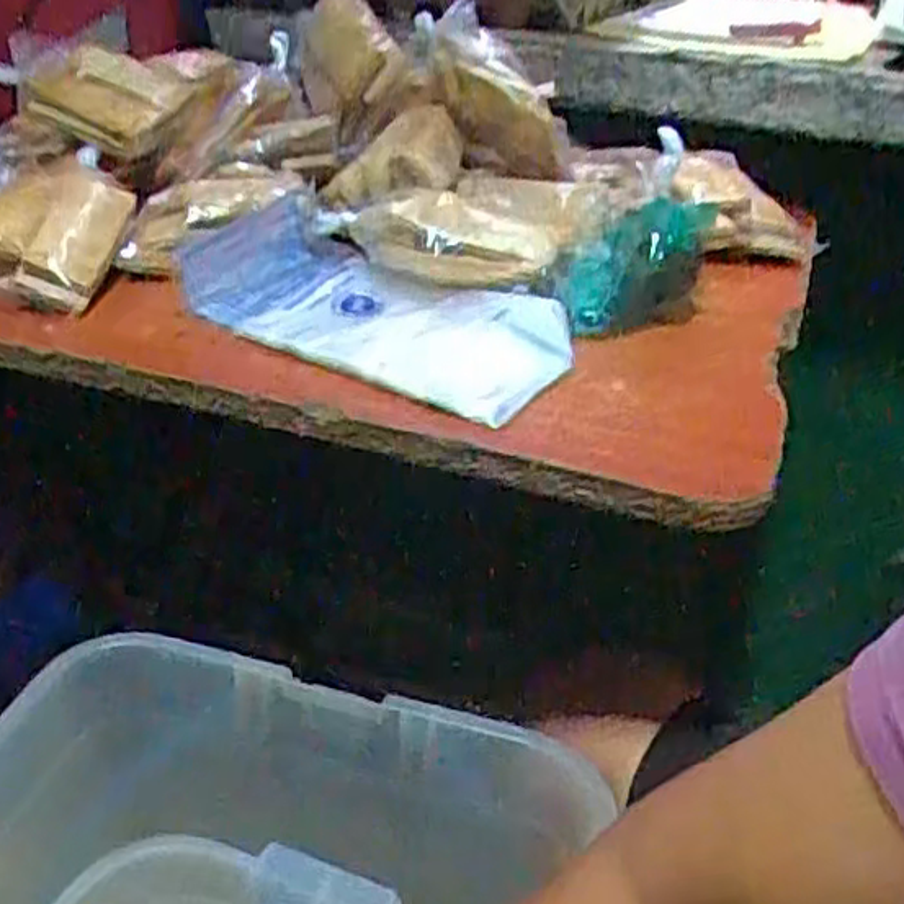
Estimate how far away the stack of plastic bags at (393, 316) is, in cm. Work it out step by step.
Edge pixels: (196, 233), (552, 384)
Actual size: about 20.4 cm
Size in the image = sqrt((552 - 196)^2 + (384 - 233)^2) = 387 px
Focal length: about 1020 px
Distance = focal length * actual size / size in the image = 1020 * 20.4 / 387 = 53.8 cm
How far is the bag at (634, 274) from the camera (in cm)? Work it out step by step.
Edge pixels: (557, 299), (714, 207)
Actual size: about 10.1 cm
Size in the image = sqrt((714 - 557)^2 + (299 - 207)^2) = 182 px
Distance = focal length * actual size / size in the image = 1020 * 10.1 / 182 = 56.6 cm
